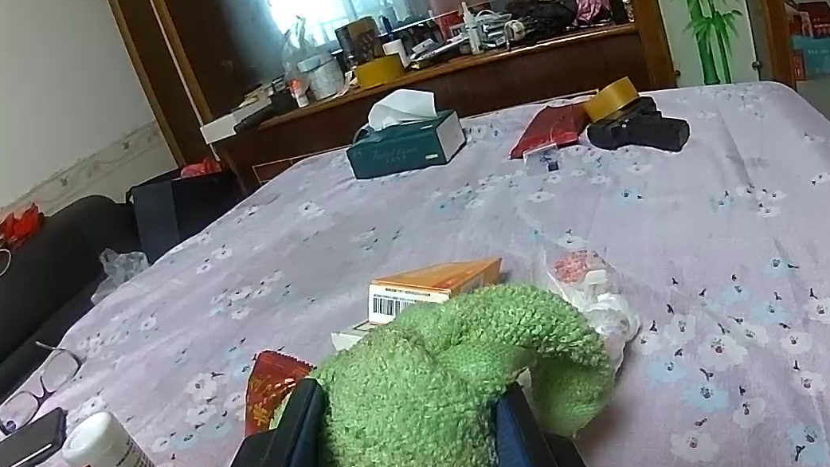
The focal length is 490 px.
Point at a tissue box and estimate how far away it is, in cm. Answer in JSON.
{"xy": [419, 143], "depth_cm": 63.0}
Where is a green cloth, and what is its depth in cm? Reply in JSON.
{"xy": [405, 438], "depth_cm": 10.2}
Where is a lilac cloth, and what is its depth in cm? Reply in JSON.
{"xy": [817, 370], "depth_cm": 16.6}
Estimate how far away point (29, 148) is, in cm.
127.1
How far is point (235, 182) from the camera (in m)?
1.452
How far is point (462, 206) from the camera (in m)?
0.491
